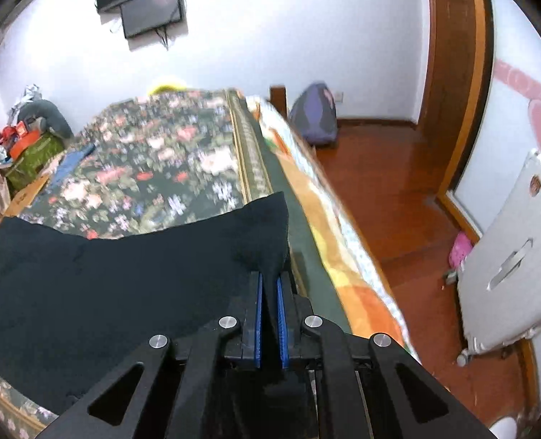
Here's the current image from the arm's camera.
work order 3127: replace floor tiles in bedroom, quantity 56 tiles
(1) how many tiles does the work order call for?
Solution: the work order calls for 56 tiles.
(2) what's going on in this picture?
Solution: a dark gripper is over a bed with dark clothing on a floral cover, in a room with a reddish-brown floor and a white door on the right.
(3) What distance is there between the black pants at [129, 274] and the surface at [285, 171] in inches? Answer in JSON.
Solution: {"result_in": 9.5}
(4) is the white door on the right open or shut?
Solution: the white door on the right is open.
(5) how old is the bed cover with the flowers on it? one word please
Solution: unknown
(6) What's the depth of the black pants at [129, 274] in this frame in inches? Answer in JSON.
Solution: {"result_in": 6.5}
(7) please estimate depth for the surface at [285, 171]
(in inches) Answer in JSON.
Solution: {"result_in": 12.4}
